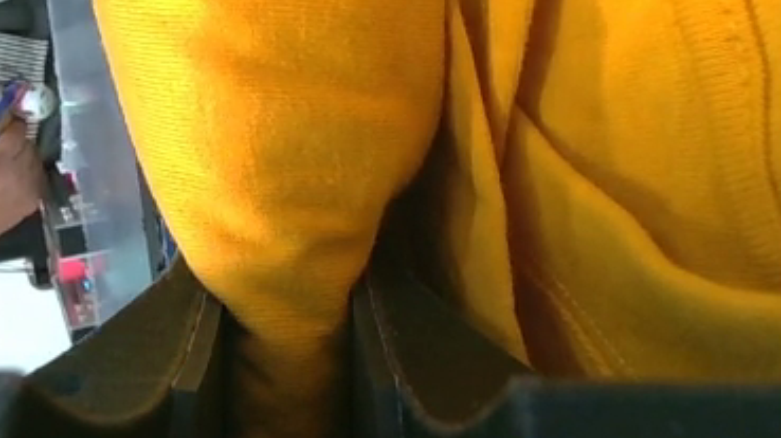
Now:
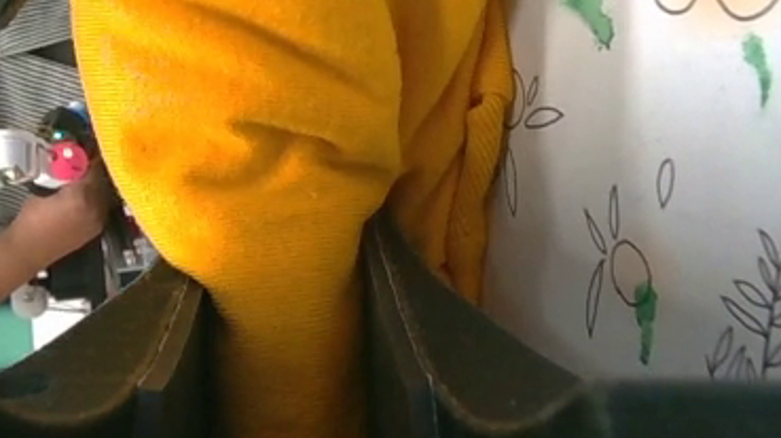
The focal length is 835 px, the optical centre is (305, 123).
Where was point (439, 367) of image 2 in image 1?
on the gripper
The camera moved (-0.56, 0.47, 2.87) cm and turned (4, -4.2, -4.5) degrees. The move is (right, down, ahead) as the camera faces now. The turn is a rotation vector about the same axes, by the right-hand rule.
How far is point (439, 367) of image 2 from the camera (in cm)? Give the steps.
Match in image 1: it moves with the camera, so can't triangulate
Depth by eye ~ 8.0 cm
